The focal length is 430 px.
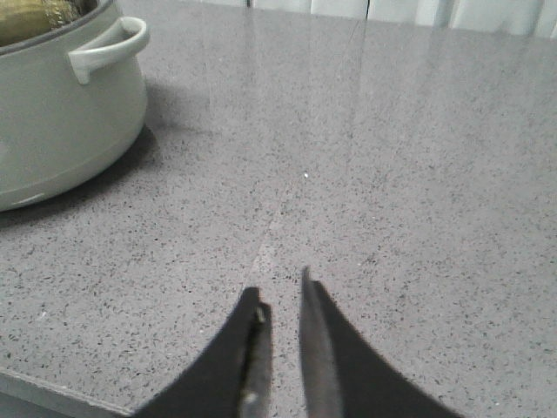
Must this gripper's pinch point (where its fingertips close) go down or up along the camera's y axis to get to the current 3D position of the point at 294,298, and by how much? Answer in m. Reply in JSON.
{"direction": "down", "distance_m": 0.037}

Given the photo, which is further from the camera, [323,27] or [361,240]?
[323,27]

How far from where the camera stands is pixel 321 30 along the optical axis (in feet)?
2.134

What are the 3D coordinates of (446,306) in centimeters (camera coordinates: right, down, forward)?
(11.6, 7.3, 29.3)

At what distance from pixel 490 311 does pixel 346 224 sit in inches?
4.65

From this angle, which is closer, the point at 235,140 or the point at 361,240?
the point at 361,240

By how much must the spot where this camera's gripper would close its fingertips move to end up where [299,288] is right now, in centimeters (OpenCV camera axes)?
(1.4, 3.1, 18.6)

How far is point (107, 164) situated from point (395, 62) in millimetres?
393

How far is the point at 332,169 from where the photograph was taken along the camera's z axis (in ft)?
1.321

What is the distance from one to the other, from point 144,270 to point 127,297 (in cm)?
2.4

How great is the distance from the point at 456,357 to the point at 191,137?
0.311m

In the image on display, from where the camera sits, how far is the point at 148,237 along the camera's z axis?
0.339 metres

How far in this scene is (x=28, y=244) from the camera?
0.334 m

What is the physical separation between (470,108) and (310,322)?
46.4cm

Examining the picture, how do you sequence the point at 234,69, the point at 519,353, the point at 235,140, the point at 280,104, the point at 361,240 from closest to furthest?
the point at 519,353, the point at 361,240, the point at 235,140, the point at 280,104, the point at 234,69

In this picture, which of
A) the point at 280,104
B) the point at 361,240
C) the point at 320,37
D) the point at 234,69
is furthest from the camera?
the point at 320,37

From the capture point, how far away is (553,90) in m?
0.516

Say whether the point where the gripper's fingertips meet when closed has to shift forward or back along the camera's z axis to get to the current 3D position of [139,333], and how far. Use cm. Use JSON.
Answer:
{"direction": "forward", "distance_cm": 16.1}

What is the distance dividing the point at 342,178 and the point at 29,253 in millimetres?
263

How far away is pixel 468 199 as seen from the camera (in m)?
0.372

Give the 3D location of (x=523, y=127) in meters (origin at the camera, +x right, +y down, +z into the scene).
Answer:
(0.261, -0.075, 0.456)

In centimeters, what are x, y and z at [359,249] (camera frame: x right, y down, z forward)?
(6.4, 3.9, 33.0)

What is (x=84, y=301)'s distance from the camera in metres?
0.295

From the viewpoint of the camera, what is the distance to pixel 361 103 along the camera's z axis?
49.3 cm

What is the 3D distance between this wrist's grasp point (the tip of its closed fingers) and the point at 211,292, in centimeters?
19.3

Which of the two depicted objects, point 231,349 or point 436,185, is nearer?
point 231,349

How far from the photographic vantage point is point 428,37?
0.633 metres
